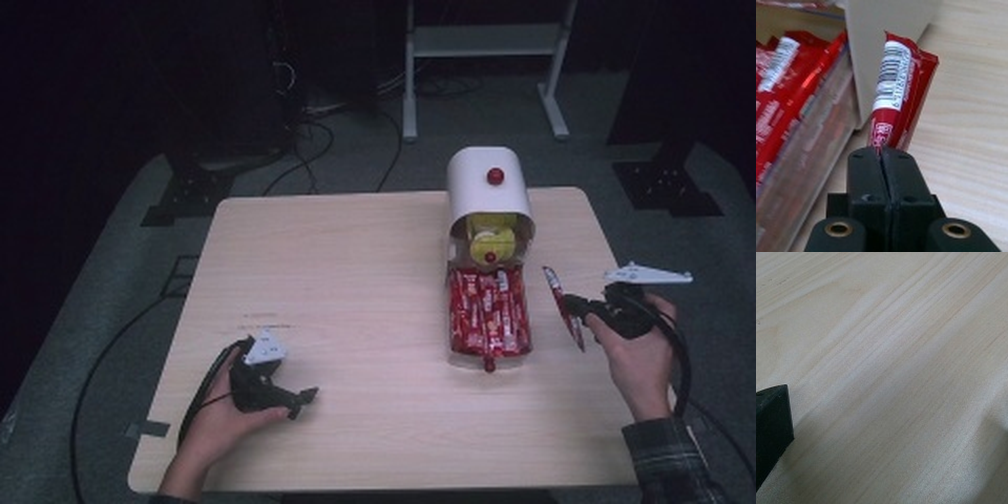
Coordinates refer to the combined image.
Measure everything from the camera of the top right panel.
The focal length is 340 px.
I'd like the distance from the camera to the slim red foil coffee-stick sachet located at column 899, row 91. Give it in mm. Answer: 127 mm.
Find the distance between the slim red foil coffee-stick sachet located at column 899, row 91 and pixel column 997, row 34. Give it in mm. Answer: 208 mm.
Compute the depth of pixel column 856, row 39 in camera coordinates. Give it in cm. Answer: 17.3 cm.
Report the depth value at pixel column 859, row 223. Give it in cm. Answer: 7.1 cm.
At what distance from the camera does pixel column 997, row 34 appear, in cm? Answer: 30.3 cm.
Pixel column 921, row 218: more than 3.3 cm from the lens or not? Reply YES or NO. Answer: YES.
